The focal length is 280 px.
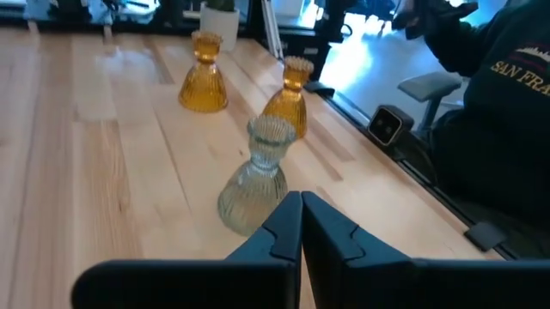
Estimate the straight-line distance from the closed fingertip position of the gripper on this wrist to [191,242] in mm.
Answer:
158

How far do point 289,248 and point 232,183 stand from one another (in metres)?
0.198

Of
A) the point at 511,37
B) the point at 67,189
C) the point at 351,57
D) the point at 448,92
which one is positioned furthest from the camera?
the point at 351,57

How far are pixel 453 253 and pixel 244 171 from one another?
9.03 inches

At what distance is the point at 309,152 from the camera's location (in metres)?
0.368

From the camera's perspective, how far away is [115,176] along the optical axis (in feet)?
0.889

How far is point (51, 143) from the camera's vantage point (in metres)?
0.287

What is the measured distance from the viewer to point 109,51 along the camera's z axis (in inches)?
18.94

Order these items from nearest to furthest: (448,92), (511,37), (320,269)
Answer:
(320,269), (511,37), (448,92)

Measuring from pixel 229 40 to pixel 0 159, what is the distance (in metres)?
0.434

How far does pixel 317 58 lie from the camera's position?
803 mm

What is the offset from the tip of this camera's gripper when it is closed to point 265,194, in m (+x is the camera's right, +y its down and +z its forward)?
(-0.020, 0.014, 0.136)

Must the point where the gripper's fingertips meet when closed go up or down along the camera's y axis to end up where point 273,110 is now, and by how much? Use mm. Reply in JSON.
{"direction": "up", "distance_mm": 83}

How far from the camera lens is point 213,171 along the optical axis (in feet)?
1.001

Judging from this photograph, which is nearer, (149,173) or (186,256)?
(186,256)

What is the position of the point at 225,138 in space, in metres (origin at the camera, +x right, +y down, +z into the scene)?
(-0.065, -0.024, 0.354)

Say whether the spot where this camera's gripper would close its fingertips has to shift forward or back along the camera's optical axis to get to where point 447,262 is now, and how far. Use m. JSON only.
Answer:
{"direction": "back", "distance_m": 0.073}

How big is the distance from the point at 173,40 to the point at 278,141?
485 mm

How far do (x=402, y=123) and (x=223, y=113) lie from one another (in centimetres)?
24.7

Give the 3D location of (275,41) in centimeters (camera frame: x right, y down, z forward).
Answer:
(-0.3, -26.2, 62.7)

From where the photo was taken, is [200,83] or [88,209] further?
[200,83]

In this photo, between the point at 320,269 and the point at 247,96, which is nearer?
the point at 320,269

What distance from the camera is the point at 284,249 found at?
0.062 meters

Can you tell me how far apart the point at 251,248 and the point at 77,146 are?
310 mm

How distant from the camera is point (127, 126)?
1.097 feet

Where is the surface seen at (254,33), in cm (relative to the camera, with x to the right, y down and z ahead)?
(-5.5, -30.6, 68.2)

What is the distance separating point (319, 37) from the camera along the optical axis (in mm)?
770
